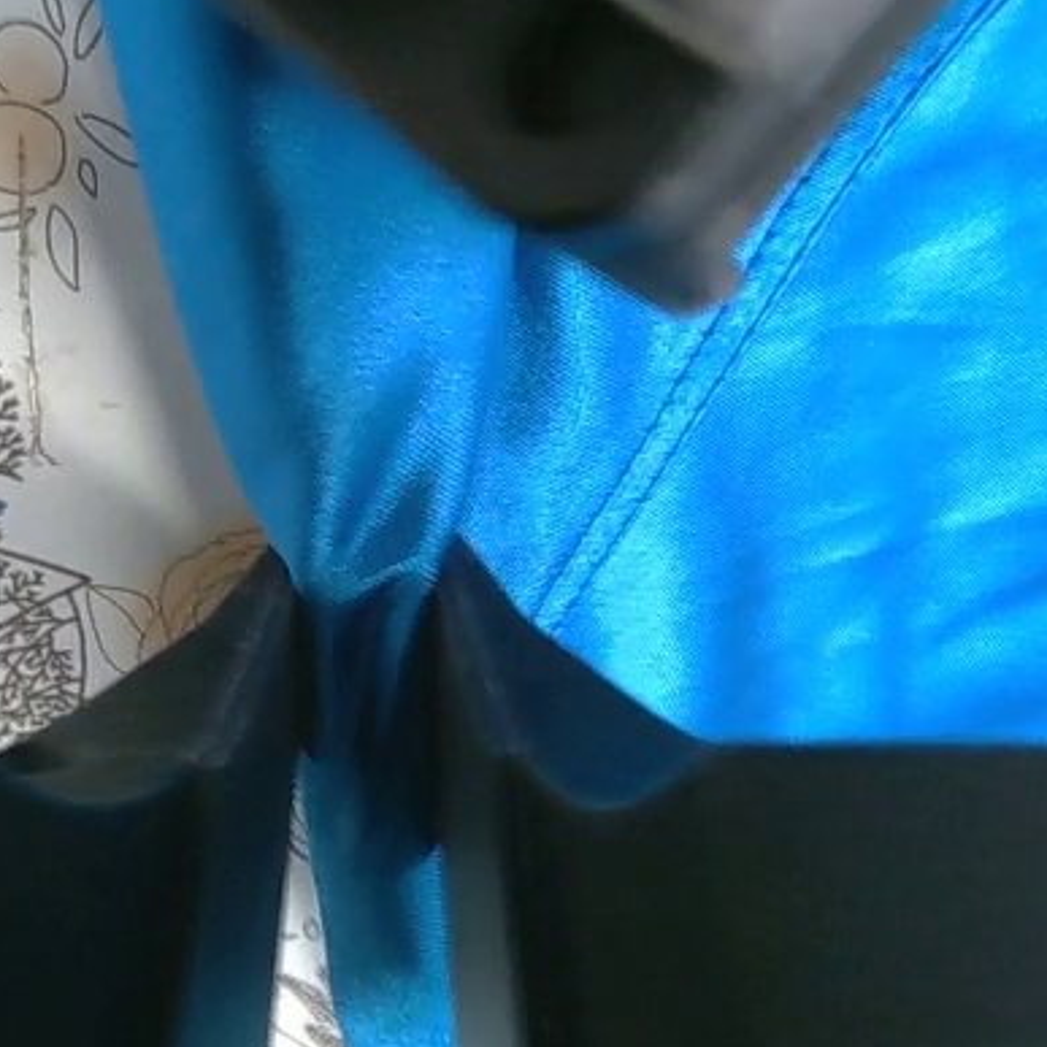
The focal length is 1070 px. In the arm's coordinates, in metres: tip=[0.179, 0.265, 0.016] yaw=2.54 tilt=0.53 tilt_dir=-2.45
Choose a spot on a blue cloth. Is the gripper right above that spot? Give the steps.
Blue cloth: at (913, 493)
Where the gripper would land: (367, 560)
Offset right in the image ≈ 0.087 m
Offset up in the image ≈ 0.003 m
Image right, in the arm's axes = (cos(yaw), sin(yaw)) = (cos(2.54), sin(2.54)) = (-0.824, 0.566)
Image up, in the arm's axes = (-sin(yaw), cos(yaw)) = (-0.566, -0.824)
Move = offset right × image right + offset up × image up = 0.087 × (-0.824, 0.566) + 0.003 × (-0.566, -0.824) = (-0.073, 0.047) m
Target = tip + move = (0.179, 0.265) + (-0.073, 0.047) = (0.106, 0.312) m
Distance to move = √((-0.073)² + 0.047²) = 0.087 m
Lined up (within 0.02 m)? 0.087 ≥ 0.02, so no
